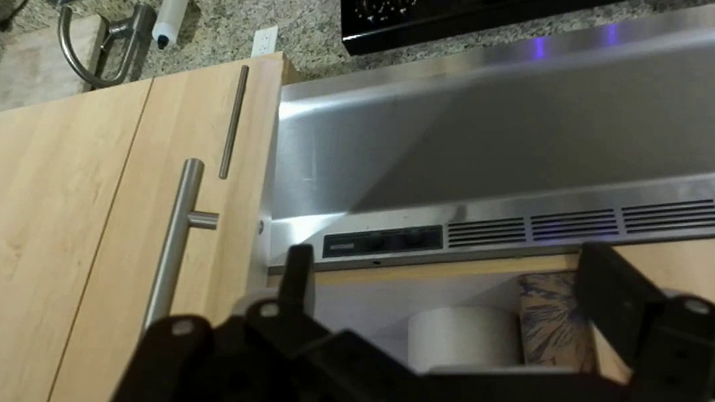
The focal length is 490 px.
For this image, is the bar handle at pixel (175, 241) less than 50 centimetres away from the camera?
No.
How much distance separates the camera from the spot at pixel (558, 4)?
Roughly 115.0 centimetres.
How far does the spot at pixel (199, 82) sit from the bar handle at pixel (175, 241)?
Roughly 31.5 centimetres.
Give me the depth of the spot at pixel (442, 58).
Roughly 49.5 centimetres.
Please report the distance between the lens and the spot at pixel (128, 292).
Roughly 66.3 centimetres.
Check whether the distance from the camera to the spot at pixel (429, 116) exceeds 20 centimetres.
Yes.
